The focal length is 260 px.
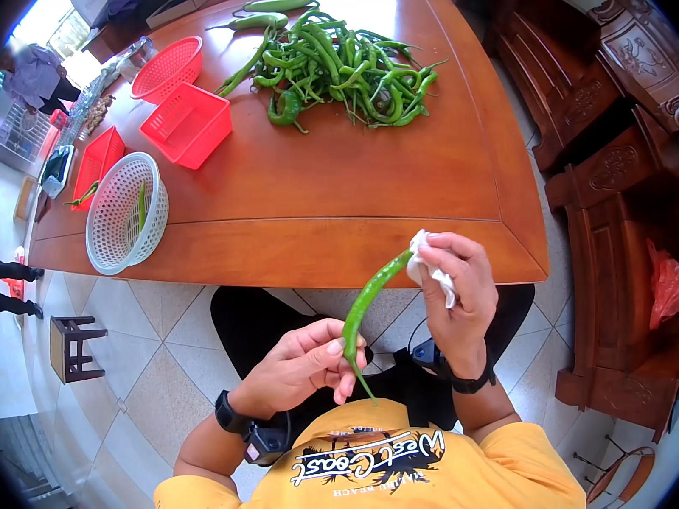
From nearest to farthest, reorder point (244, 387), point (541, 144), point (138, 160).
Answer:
1. point (244, 387)
2. point (138, 160)
3. point (541, 144)

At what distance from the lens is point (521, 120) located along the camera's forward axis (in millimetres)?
1025

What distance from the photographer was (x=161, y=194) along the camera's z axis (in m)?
0.295

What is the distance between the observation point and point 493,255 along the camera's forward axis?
0.298 meters

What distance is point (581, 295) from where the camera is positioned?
694 mm

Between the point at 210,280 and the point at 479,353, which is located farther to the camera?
the point at 210,280

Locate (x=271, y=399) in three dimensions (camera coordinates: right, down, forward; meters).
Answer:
(-0.066, 0.140, 0.219)

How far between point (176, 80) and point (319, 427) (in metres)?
0.653

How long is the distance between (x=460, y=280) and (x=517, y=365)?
3.095ft

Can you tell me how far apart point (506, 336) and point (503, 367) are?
0.538 m

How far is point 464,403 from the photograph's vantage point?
0.938ft

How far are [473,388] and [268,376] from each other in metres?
0.220

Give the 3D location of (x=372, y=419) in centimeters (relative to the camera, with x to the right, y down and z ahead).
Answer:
(4.7, 24.7, 33.2)

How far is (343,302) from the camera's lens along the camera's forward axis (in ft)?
2.745

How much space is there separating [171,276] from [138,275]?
74 mm

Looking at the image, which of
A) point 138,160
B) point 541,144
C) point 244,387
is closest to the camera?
point 244,387

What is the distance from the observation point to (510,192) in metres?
0.314

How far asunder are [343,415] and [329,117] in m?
0.450

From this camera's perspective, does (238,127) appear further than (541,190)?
No

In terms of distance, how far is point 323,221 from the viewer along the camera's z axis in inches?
12.56

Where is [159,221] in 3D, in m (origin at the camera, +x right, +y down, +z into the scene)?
(-0.247, -0.046, 0.295)

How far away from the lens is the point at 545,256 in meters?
0.296

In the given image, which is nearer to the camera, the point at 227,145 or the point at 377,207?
the point at 377,207
